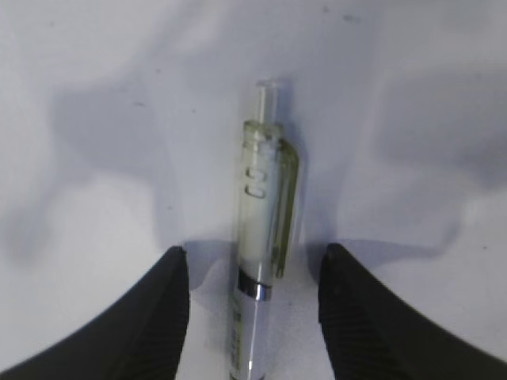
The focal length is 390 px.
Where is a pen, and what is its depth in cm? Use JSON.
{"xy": [270, 160], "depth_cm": 10.3}
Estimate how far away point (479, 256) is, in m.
0.12
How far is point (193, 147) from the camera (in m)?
0.11
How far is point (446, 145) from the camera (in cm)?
10.9
